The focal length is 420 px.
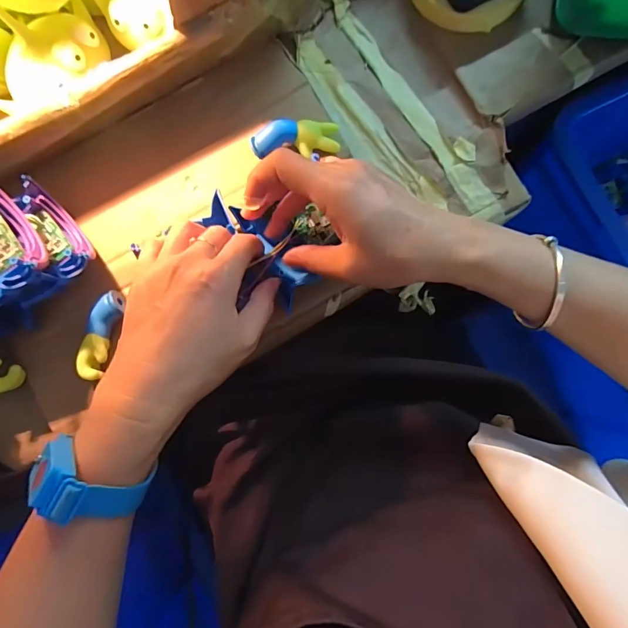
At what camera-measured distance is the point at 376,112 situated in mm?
363

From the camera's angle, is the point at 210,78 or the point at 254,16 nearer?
the point at 254,16

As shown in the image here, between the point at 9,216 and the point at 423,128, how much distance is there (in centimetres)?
33.0

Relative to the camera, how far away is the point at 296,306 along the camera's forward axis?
0.336m

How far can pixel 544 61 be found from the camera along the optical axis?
0.356 m

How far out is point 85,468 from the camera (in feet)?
0.750

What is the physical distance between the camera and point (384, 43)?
0.377 metres

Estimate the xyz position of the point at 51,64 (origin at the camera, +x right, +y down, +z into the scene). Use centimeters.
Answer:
(-20.3, -19.3, 32.5)

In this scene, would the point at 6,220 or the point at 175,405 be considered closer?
the point at 175,405

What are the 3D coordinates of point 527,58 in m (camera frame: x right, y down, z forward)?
(0.182, -0.216, 0.357)

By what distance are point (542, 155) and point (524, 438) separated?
310 millimetres

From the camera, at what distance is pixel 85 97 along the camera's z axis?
1.018 feet

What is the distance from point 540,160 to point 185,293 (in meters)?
0.426

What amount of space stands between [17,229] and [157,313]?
158 mm

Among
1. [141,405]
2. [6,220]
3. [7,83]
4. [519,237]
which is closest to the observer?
[141,405]

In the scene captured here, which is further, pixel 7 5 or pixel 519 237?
pixel 7 5

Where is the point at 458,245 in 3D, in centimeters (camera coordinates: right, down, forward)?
(8.4, -4.0, 24.4)

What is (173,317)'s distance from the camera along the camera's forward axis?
0.240 metres

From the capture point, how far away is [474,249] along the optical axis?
24.4 centimetres

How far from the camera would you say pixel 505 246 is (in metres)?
0.249

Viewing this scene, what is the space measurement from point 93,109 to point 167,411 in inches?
9.55

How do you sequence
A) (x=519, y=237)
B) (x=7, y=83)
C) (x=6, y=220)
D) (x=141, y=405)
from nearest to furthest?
(x=141, y=405) → (x=519, y=237) → (x=6, y=220) → (x=7, y=83)

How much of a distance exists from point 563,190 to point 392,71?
229 mm
